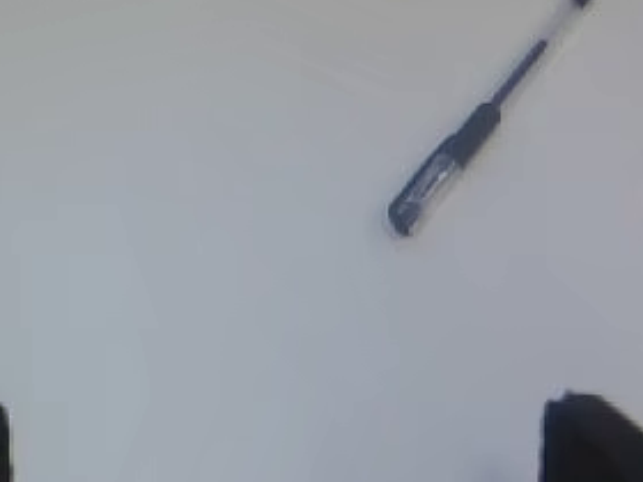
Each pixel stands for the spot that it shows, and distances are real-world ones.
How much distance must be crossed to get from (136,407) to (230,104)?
13.8cm

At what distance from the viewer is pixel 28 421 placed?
0.374m

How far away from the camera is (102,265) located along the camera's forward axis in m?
0.410

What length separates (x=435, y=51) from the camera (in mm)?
467

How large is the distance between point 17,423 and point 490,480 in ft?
0.506

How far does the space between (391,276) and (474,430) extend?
6.3 centimetres

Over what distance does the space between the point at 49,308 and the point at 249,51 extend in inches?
5.61

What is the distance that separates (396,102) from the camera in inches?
17.81

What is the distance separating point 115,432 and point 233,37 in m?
0.185

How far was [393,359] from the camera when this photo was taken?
38.5cm

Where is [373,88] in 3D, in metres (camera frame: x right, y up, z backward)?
(0.021, 0.062, -0.457)

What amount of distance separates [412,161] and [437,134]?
1.7cm

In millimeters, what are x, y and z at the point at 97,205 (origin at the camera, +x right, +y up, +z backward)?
(-85, 14, -426)

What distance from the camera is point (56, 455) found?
367 millimetres

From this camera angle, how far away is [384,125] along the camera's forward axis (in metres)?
0.445

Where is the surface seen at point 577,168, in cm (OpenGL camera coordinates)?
(9.6, 2.7, -43.0)

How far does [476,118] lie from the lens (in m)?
0.436

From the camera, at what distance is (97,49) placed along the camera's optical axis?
18.68 inches
